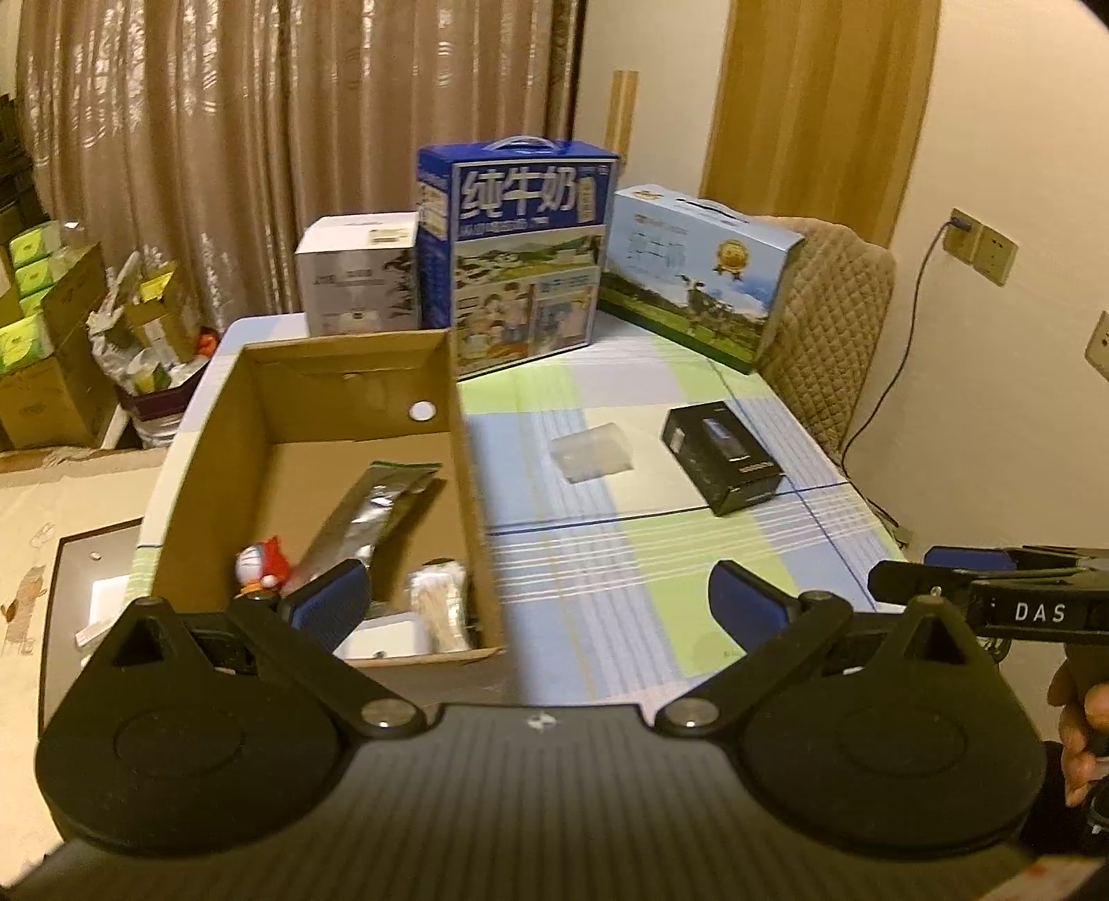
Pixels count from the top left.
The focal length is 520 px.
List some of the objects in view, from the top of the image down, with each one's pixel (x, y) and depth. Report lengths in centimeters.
1. blue milk carton box: [511, 238]; 55.6 cm
2. white cardboard box: [355, 273]; 52.7 cm
3. blue milk carton box: [707, 277]; 68.5 cm
4. beige quilted chair: [832, 311]; 89.4 cm
5. open cardboard box: [293, 425]; 51.4 cm
6. black box: [732, 471]; 49.5 cm
7. silver foil bag: [382, 497]; 41.6 cm
8. red and white toy: [263, 565]; 35.6 cm

